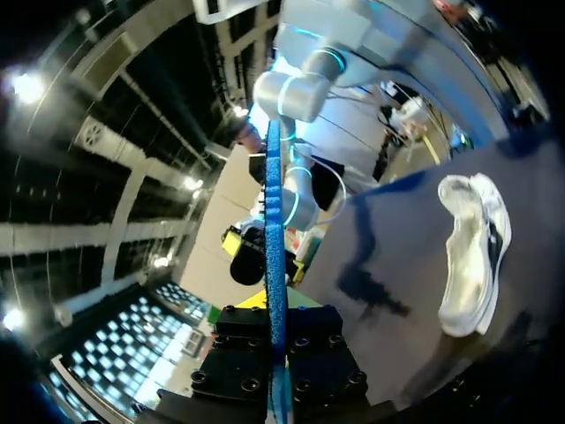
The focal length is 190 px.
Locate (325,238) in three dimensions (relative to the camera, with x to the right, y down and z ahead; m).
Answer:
(0.261, 0.132, 1.071)

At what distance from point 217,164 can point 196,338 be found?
566.5cm

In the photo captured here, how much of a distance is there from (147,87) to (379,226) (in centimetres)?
537.0

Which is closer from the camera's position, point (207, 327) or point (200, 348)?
point (200, 348)

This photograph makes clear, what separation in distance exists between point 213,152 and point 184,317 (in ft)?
21.004

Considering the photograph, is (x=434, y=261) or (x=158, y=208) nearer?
(x=434, y=261)

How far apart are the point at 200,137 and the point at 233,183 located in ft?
15.588

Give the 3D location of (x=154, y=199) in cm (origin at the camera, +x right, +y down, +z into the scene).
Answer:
(-427.8, -58.4, 528.4)

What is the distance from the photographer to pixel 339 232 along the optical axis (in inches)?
36.11

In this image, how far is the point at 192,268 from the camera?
8.094 ft

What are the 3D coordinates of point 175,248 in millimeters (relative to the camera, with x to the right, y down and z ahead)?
(-4237, 1294, 6558)

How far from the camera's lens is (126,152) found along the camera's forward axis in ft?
10.803

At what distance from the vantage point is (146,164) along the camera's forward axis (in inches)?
163.44

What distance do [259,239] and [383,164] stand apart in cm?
256.4

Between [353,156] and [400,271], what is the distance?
225.7cm

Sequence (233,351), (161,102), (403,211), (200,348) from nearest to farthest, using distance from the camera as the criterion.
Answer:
1. (233,351)
2. (403,211)
3. (200,348)
4. (161,102)

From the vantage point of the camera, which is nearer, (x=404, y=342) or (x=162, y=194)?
(x=404, y=342)

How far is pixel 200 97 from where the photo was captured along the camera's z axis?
4.656 meters

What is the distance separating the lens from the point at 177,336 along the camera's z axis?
17.222 ft

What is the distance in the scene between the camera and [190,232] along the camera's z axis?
257.99 inches

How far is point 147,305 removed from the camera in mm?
5528

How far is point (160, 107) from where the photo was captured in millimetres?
3685

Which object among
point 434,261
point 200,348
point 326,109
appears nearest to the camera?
point 434,261
